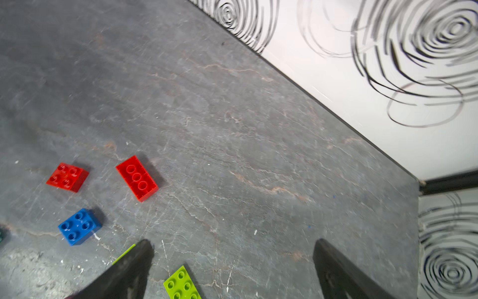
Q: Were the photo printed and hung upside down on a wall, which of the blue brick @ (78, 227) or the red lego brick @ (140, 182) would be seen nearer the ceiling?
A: the blue brick
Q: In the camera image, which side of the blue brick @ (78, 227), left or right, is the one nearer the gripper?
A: right
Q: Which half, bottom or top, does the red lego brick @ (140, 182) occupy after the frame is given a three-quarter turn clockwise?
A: bottom
